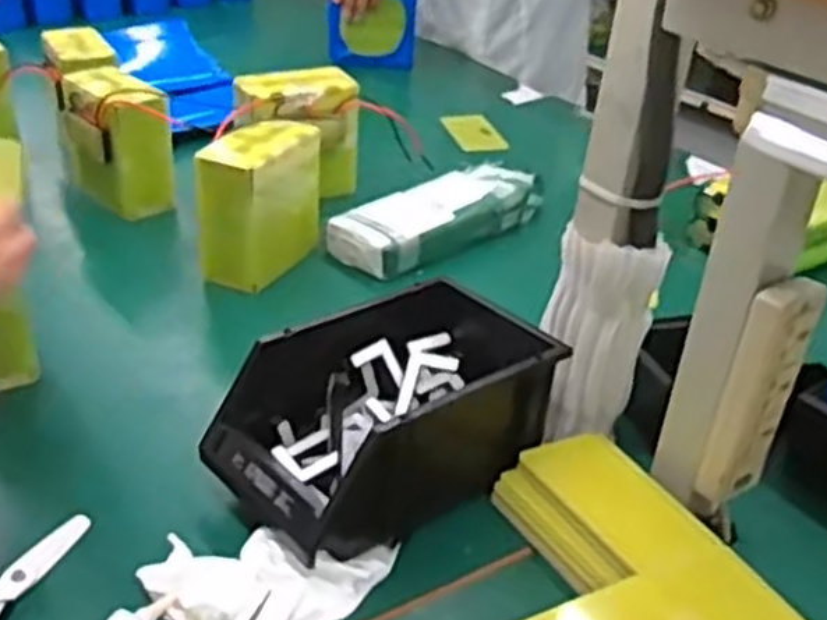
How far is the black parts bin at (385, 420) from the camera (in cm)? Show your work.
Endpoints: (240, 511), (548, 336)
Real size ≈ 28.5 cm
Size in pixels = √((548 − 240)² + (511 − 336)²) = 354 px
Focal length ≈ 970 px
Distance from the camera = focal length × real size ÷ size in pixels = 970 × 28.5 ÷ 354 = 78.1 cm
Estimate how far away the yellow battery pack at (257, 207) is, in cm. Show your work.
Endpoints: (258, 122), (258, 292)
Real size ≈ 19.0 cm
Size in pixels = 292 − 122 = 170 px
Distance from the camera = focal length × real size ÷ size in pixels = 970 × 19.0 ÷ 170 = 108.4 cm
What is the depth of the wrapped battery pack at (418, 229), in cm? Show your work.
Endpoints: (330, 256), (537, 180)
Real size ≈ 26.7 cm
Size in pixels = √((537 − 330)² + (256 − 180)²) = 221 px
Distance from the camera = focal length × real size ÷ size in pixels = 970 × 26.7 ÷ 221 = 117.2 cm
